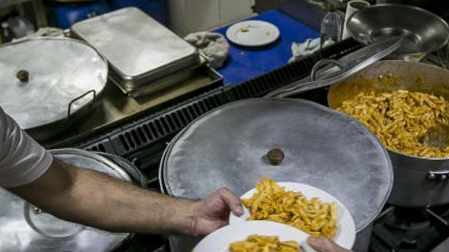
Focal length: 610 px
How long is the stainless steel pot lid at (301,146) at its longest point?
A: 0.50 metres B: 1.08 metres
A
